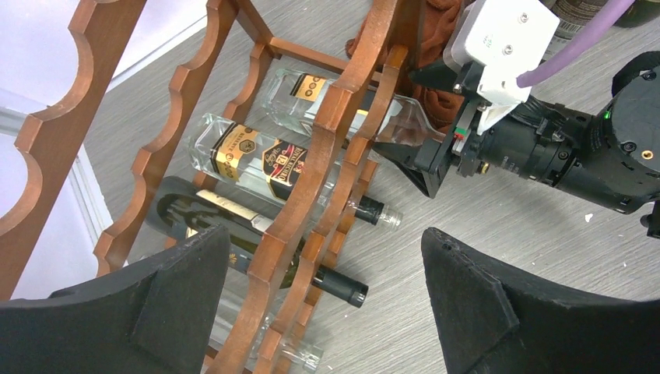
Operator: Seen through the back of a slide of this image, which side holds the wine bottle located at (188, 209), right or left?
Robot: Right
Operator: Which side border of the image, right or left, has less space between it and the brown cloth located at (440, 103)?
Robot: Right
